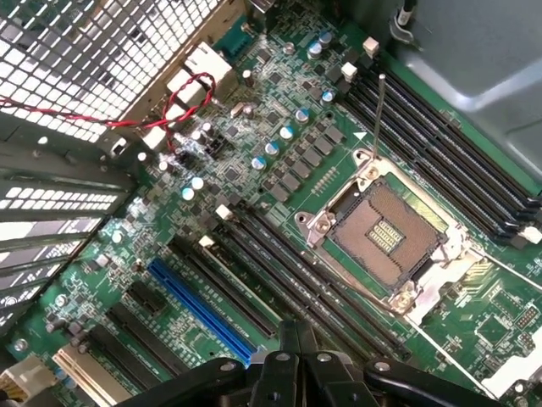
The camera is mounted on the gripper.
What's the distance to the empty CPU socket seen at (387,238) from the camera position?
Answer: 216 mm
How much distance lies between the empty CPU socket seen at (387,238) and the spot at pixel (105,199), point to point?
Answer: 179 mm
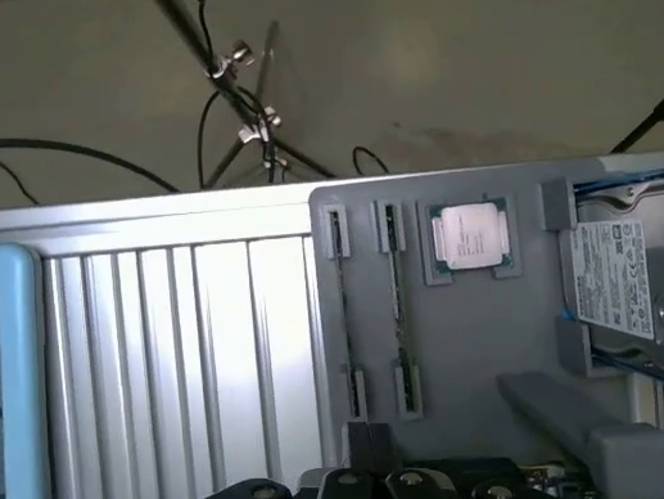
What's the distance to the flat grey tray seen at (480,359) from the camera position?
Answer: 351 mm
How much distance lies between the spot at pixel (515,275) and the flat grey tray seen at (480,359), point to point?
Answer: 63 mm
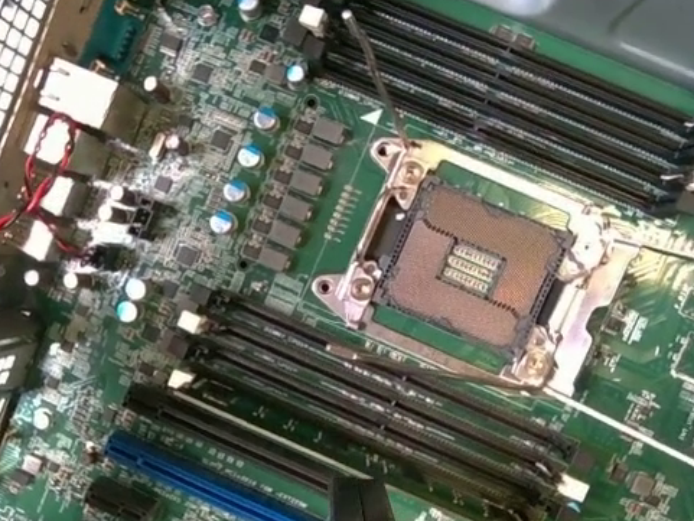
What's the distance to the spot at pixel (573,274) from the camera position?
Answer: 213 mm
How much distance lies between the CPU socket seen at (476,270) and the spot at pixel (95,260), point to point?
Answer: 140 mm
